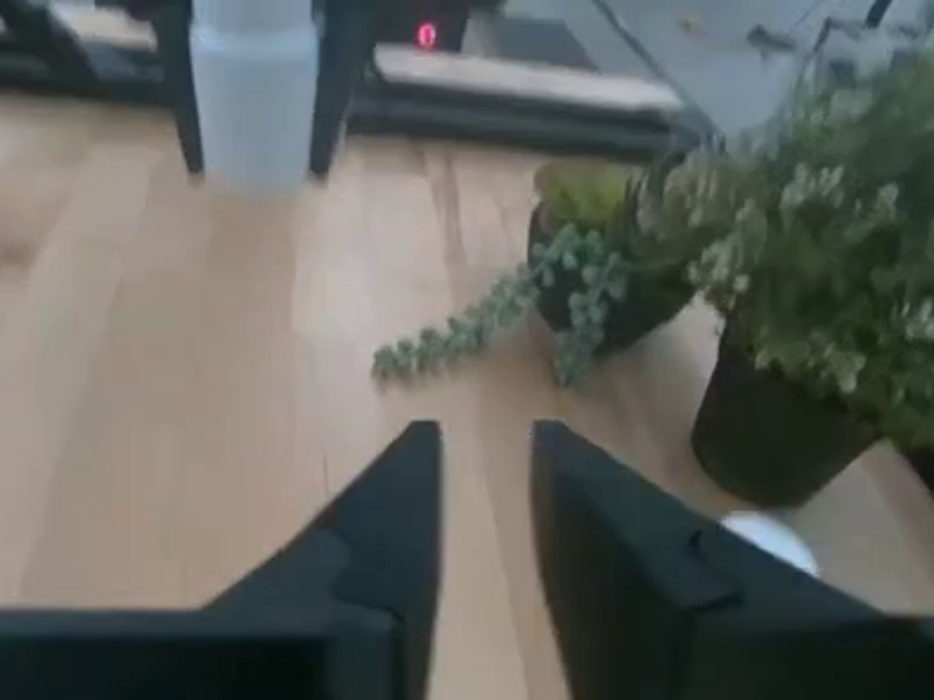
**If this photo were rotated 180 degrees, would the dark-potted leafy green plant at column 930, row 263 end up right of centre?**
No.

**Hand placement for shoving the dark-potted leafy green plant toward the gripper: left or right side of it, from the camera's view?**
Right.

